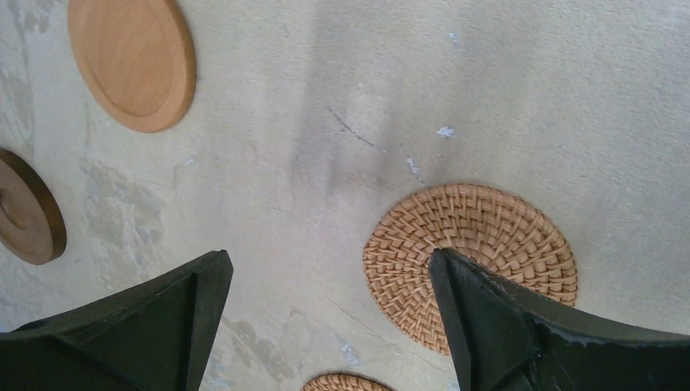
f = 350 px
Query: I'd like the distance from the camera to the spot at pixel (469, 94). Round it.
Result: Roughly 14 cm.
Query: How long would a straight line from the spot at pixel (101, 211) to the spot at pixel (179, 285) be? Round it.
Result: Roughly 22 cm.
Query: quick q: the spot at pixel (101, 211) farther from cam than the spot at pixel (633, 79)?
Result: Yes.
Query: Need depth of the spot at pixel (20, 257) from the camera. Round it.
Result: Roughly 33 cm.
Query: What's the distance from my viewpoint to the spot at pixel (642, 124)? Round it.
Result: Roughly 13 cm.
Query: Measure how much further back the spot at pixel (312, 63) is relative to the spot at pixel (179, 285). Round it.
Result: Roughly 6 cm.
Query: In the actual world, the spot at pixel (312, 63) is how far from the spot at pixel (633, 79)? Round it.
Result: Roughly 13 cm.
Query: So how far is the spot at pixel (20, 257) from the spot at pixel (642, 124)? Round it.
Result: Roughly 47 cm.
